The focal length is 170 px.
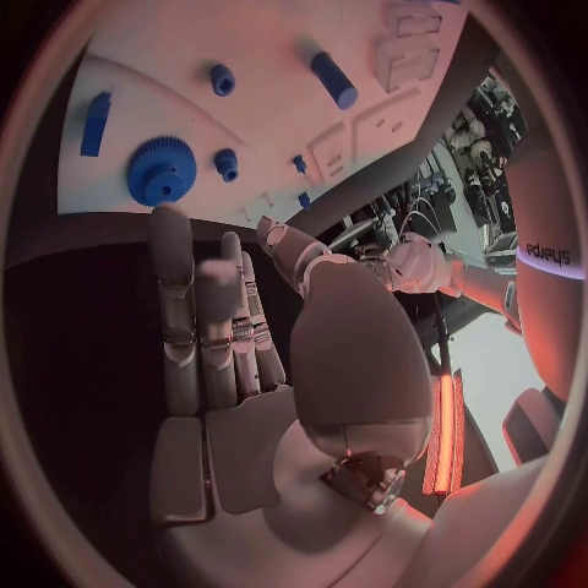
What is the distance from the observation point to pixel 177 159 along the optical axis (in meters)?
0.10

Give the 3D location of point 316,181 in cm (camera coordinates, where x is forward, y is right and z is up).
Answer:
(27.8, 5.0, 16.7)

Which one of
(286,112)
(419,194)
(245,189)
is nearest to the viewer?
(286,112)

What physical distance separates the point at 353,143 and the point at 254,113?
16.9 centimetres

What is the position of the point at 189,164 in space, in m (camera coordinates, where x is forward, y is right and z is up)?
(0.110, -0.086, 0.089)

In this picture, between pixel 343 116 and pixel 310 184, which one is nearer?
pixel 343 116

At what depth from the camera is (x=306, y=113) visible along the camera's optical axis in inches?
5.03

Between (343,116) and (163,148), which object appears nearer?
(163,148)

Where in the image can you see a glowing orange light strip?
(444, 431)

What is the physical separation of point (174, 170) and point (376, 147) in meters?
0.31

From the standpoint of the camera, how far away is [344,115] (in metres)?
0.15

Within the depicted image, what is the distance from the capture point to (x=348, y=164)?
0.828ft

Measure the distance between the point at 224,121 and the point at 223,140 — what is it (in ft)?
0.06

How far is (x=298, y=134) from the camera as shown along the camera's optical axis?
0.15 meters

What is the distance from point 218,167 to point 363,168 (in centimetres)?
32.3

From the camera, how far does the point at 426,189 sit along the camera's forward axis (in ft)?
3.21

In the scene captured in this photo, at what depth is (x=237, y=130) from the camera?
11.5 cm

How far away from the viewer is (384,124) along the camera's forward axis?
0.557ft
